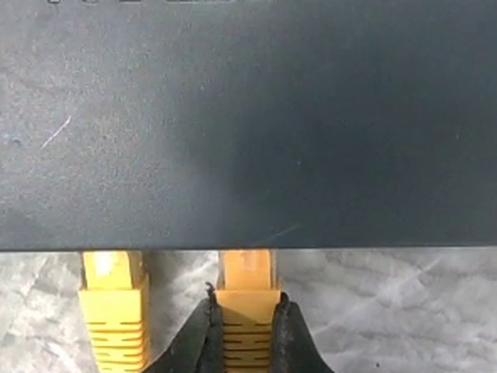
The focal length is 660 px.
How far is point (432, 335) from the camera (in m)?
0.159
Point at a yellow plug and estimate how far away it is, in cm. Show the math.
Location: (113, 294)
Edges: (85, 319), (147, 318)
Span in the image = sqrt((147 - 85)^2 + (319 - 318)^2) = 62 px
Actual span ≈ 1.3 cm
Depth = focal length * actual span / span in the image = 660 * 1.3 / 62 = 13.8 cm
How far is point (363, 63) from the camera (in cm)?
10.8
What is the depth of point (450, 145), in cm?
11.3
